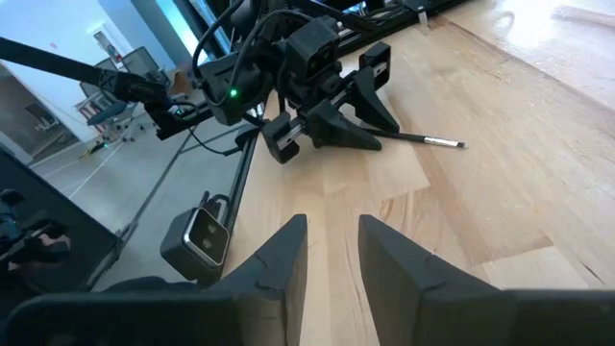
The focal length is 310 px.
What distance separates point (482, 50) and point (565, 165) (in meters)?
0.224

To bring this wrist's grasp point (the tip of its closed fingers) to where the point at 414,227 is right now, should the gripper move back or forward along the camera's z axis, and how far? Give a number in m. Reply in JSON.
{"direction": "forward", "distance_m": 0.119}

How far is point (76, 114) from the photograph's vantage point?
450.2 centimetres

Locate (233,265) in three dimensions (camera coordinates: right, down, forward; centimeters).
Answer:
(-6.6, 8.3, 28.5)

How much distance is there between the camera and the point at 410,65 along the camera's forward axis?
0.430 metres

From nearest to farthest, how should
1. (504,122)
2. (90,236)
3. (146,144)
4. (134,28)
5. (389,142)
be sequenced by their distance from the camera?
(504,122), (389,142), (90,236), (146,144), (134,28)

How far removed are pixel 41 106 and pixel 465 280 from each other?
18.934 feet

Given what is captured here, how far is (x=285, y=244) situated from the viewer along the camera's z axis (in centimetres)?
7.9

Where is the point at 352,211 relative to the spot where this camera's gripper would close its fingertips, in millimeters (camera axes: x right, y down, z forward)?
(30, 13, 160)

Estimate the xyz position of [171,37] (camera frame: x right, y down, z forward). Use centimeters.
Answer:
(-204.9, -211.3, 477.0)

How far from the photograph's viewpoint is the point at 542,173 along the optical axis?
21.5 cm

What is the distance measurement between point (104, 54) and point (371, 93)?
520.3 centimetres

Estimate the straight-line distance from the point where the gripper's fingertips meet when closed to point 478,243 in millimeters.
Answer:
136

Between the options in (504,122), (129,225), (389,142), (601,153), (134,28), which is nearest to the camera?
(601,153)

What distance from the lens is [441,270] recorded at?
0.067 m

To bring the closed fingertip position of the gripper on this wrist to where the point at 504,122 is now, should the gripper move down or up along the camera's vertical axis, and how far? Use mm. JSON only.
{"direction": "up", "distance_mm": 64}

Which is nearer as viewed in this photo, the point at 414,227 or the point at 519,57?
the point at 414,227

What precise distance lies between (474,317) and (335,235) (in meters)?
0.213

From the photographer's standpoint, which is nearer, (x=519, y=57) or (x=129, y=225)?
(x=519, y=57)

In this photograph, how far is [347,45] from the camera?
57.6cm

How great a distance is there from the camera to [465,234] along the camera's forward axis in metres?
0.207

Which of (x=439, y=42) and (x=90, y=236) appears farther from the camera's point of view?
(x=90, y=236)

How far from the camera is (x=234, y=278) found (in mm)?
62

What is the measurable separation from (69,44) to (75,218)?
11.036 ft

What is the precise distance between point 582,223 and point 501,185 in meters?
0.052

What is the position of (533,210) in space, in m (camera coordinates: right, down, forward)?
(0.147, 0.023, 0.198)

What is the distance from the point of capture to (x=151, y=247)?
6.501 feet
